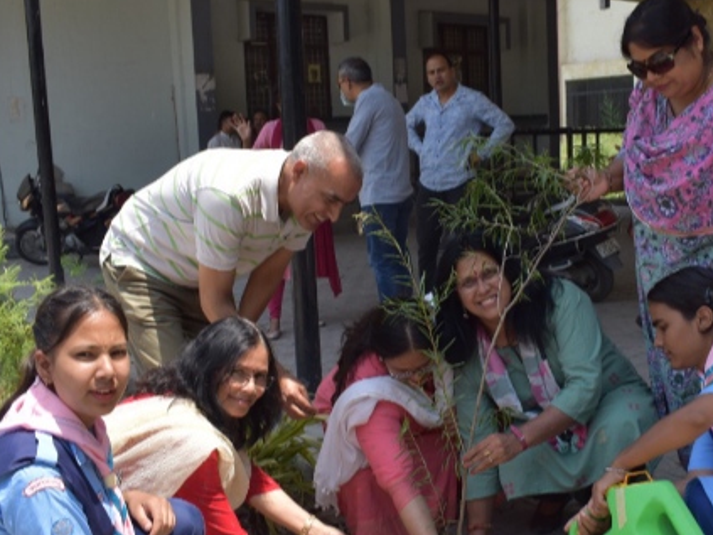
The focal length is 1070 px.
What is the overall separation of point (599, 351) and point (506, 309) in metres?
0.34

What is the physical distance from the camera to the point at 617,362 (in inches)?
128

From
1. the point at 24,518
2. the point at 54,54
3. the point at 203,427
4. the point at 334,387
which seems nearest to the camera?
the point at 24,518

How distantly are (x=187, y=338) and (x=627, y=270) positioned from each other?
18.6 ft

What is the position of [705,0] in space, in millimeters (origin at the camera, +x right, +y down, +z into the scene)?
(4035, -3090, 12122)

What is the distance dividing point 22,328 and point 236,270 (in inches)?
79.7

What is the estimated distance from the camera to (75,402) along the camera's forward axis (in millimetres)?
2144

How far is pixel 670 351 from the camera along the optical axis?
261 cm

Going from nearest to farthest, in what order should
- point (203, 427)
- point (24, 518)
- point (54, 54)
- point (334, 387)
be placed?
point (24, 518)
point (203, 427)
point (334, 387)
point (54, 54)

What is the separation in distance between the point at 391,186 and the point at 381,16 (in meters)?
6.98

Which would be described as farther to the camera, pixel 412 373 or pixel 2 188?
pixel 2 188

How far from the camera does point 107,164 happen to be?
38.9ft

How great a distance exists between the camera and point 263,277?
3.65m

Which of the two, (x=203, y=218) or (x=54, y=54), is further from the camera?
(x=54, y=54)

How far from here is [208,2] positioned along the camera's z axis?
1168 cm

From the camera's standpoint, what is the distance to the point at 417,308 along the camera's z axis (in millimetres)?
2970

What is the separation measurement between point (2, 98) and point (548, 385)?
9504 millimetres

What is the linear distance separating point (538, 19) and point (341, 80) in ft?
28.6

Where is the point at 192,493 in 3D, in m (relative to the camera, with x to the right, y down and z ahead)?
(-0.41, 0.57, 2.73)

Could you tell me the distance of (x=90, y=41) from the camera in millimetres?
11670

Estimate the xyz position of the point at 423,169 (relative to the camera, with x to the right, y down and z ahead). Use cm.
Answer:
(42, -61, 669)

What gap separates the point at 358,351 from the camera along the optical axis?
3250 mm

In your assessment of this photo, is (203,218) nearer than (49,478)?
No
